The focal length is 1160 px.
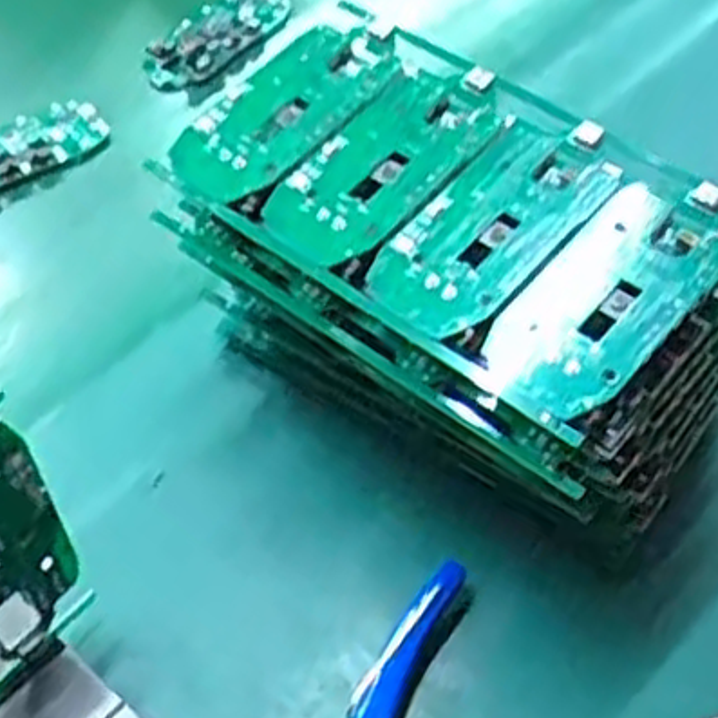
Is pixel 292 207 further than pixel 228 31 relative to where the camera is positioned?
No

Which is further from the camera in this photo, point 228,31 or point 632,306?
point 228,31

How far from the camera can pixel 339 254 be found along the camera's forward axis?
1.273ft

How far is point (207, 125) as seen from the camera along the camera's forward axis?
42.6 centimetres

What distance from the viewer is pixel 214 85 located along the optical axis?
628mm

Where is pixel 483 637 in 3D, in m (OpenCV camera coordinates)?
(0.045, 0.100, 0.419)

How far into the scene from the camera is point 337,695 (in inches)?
15.19

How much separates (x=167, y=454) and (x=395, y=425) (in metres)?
0.089

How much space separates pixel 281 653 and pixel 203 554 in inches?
1.93

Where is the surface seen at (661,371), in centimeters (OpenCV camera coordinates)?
(9.6, 0.4, 36.4)

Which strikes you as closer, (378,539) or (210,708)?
(210,708)

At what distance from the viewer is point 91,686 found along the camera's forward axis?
1.266 feet

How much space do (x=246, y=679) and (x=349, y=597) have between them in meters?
0.047

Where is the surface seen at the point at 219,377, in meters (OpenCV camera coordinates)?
(-0.057, 0.007, 0.483)

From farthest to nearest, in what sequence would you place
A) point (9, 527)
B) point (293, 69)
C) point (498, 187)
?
point (293, 69) > point (498, 187) > point (9, 527)

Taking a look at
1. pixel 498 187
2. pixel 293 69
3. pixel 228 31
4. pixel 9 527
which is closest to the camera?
pixel 9 527

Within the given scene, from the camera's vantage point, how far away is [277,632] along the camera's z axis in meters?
0.408

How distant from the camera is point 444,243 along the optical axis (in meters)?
0.385

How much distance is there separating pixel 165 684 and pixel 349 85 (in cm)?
22.1

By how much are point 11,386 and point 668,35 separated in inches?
16.66

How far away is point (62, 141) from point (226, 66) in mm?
100

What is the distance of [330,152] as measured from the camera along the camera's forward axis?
41.3cm

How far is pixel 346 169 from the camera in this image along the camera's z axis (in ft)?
1.337
